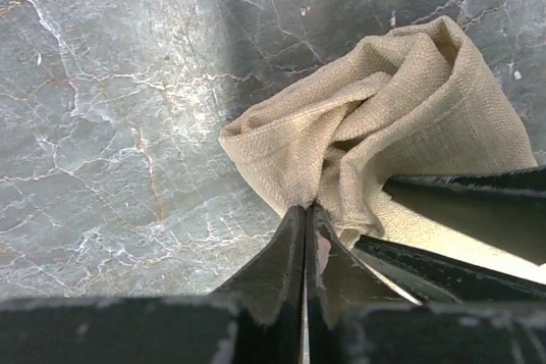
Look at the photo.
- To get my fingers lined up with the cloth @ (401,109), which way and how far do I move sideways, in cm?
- With respect to the gripper tips, the lateral displacement of the cloth @ (401,109) is 3.2 centimeters to the right.
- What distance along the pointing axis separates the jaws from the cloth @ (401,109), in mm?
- The gripper's remaining advance to be level with the cloth @ (401,109) is 25 millimeters.
